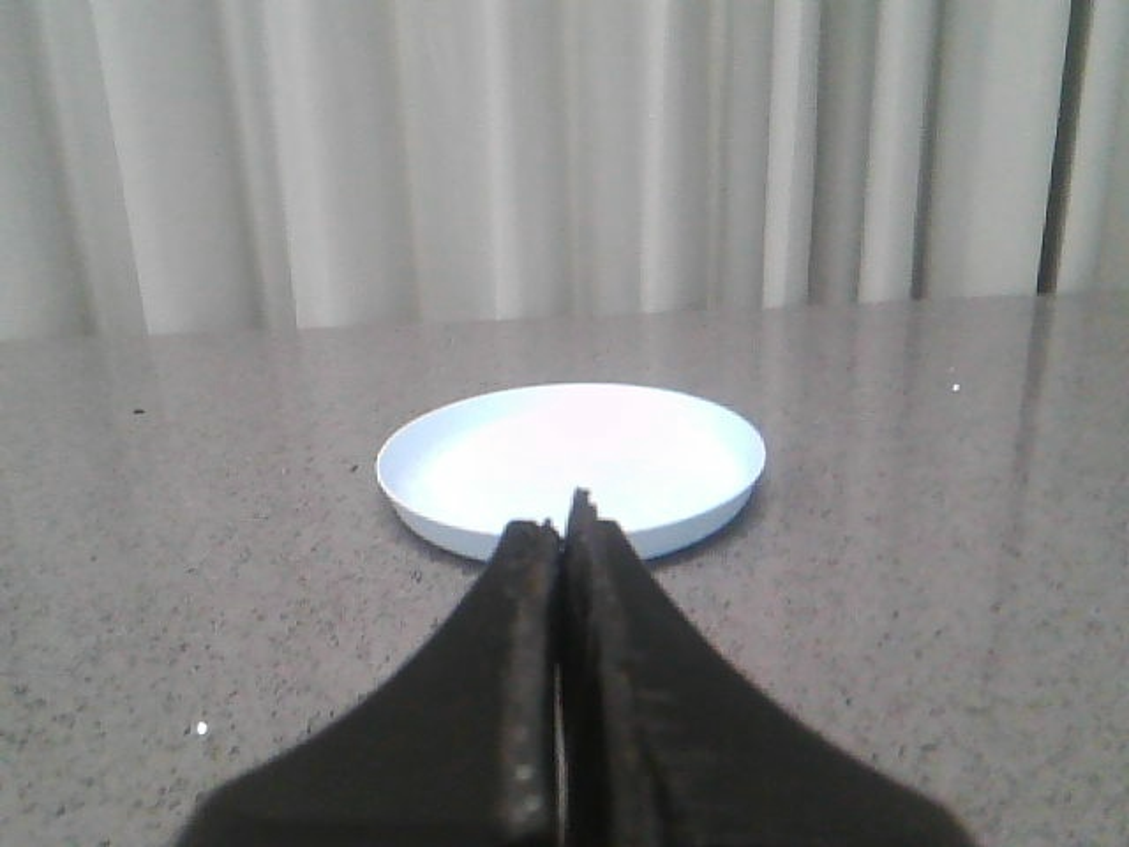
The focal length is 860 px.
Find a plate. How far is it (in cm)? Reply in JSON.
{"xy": [667, 463], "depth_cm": 44.3}
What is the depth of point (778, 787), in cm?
6.2
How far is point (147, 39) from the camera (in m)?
0.685
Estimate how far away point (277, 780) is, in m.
0.061
